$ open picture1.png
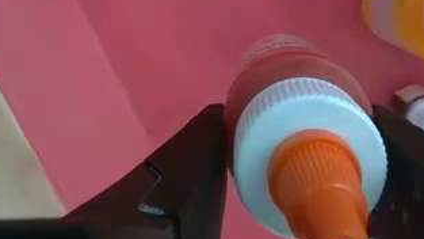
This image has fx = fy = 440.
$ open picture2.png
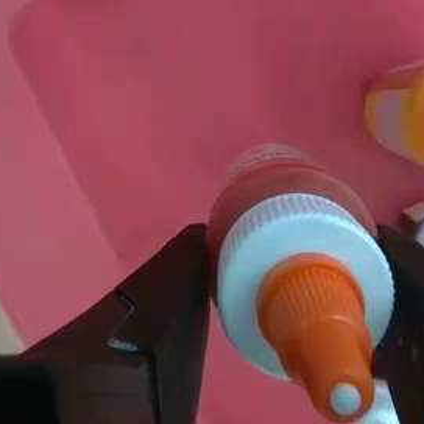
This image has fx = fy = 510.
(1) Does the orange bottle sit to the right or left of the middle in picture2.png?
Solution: right
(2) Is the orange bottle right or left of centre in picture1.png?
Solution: right
